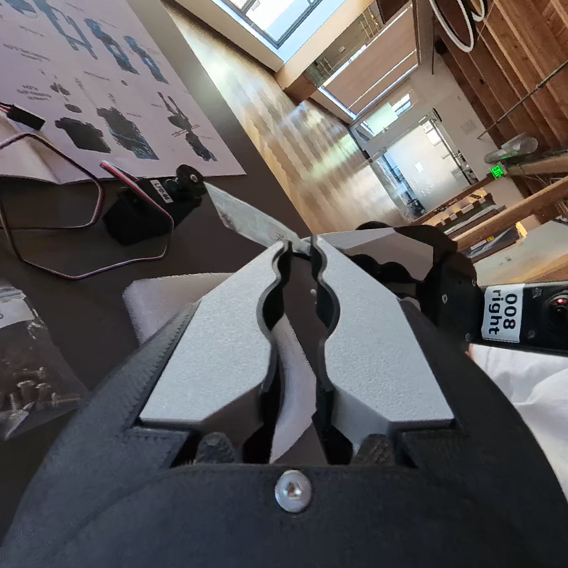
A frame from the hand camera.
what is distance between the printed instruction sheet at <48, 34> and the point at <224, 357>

0.29 m

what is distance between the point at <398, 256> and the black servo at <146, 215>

0.14 m

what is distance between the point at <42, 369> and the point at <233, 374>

0.10 m

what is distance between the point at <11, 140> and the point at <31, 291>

0.06 m

